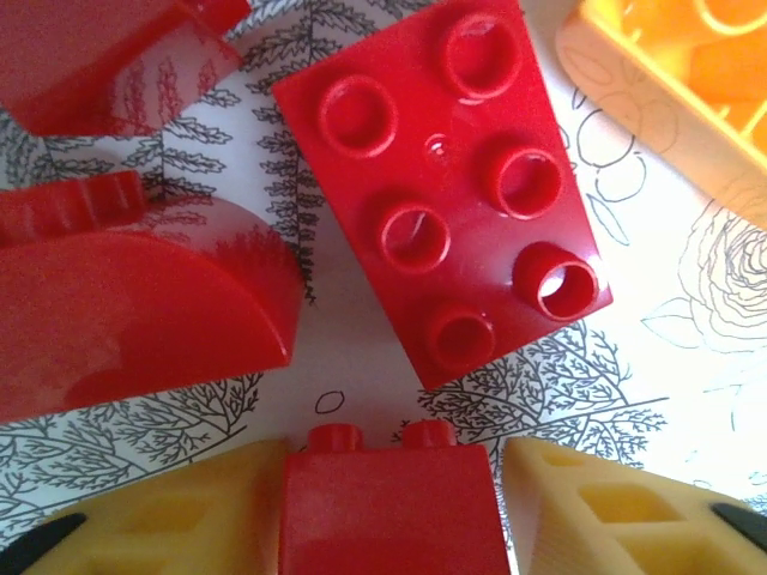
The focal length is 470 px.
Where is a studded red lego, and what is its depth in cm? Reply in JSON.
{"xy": [424, 126], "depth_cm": 5.9}
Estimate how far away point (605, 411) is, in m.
0.099
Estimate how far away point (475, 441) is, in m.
0.098
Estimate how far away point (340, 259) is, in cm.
8.3
